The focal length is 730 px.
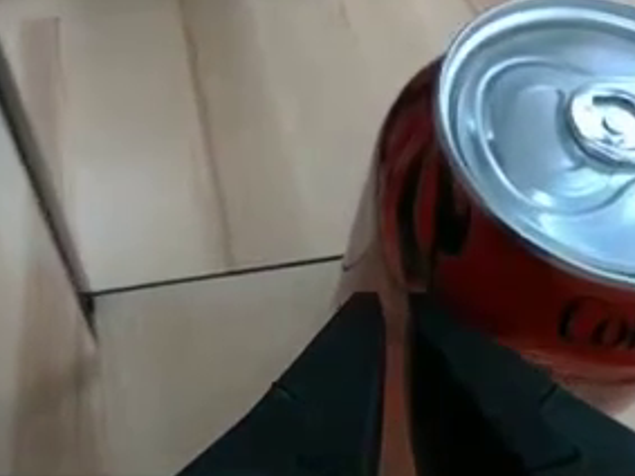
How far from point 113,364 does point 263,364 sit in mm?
42

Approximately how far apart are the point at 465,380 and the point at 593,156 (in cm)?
5.0

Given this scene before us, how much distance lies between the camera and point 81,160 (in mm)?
294

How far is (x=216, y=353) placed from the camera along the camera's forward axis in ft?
0.691

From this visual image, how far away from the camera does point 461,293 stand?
4.36 inches

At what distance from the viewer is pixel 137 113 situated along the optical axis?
307mm

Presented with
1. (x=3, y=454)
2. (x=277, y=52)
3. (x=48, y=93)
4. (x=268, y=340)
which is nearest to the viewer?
(x=268, y=340)

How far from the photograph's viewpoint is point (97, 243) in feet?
0.903

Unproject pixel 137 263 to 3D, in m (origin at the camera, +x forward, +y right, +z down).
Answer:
(0.272, -0.066, 0.009)

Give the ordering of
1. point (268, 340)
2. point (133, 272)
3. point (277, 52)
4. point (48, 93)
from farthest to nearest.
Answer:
point (277, 52) → point (48, 93) → point (133, 272) → point (268, 340)

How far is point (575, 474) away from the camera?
0.058 metres

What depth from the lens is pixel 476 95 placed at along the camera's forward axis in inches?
4.46

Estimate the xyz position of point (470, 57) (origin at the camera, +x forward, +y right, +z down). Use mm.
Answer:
(116, 25, -29)

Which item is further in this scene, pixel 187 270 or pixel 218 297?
pixel 187 270

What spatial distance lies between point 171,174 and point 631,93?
0.209 meters

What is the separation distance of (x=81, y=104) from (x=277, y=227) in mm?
101

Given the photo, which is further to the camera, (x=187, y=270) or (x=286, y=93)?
(x=286, y=93)

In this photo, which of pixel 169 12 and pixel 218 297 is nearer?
pixel 218 297

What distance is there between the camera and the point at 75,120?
0.303 metres

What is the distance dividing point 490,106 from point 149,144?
0.211m

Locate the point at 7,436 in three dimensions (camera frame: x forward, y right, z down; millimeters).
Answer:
(238, -99, 63)

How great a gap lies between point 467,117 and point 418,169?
0.011 metres

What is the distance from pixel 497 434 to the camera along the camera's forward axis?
0.065 metres
